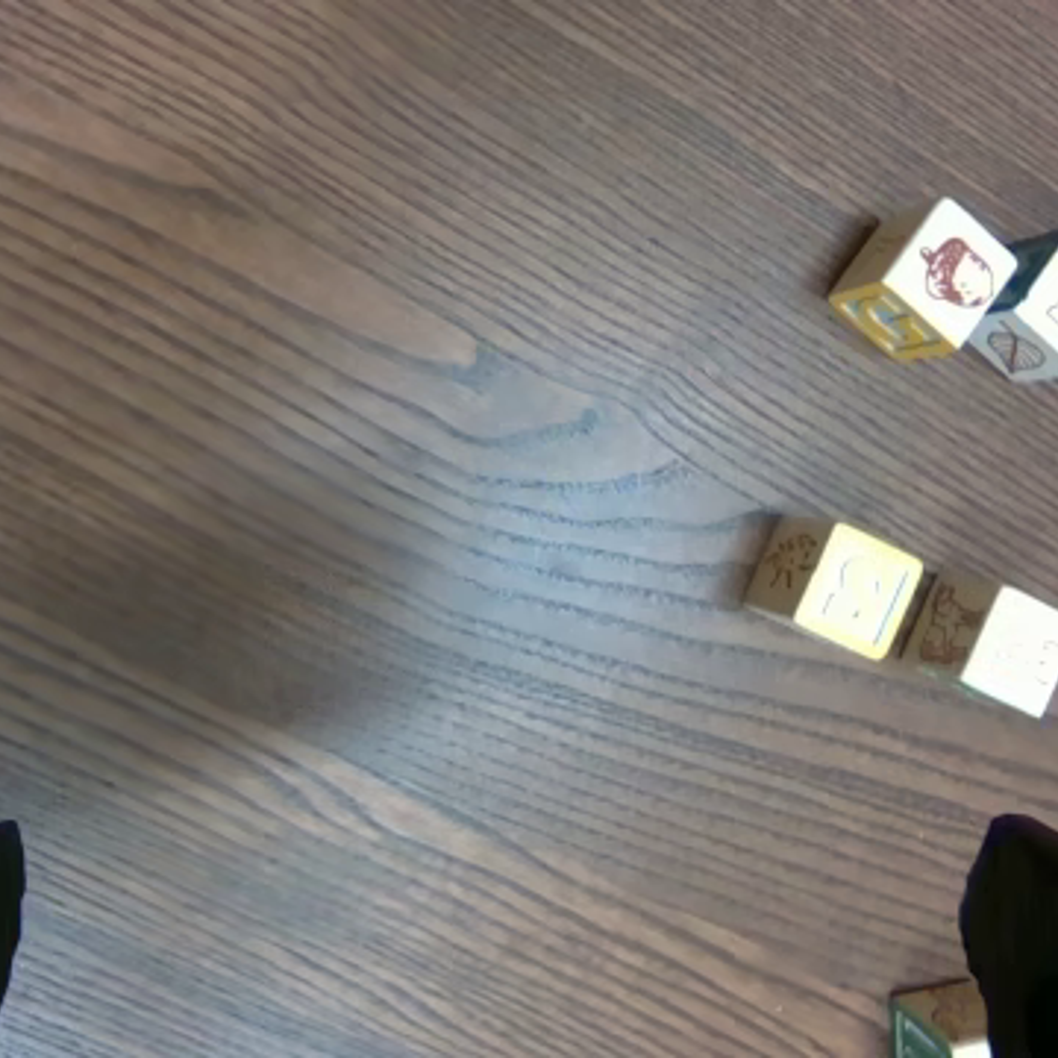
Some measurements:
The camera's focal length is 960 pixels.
the yellow cube seen at [836, 583] - width - 0.042 m
measured depth of the yellow cube seen at [836, 583] - 0.261 m
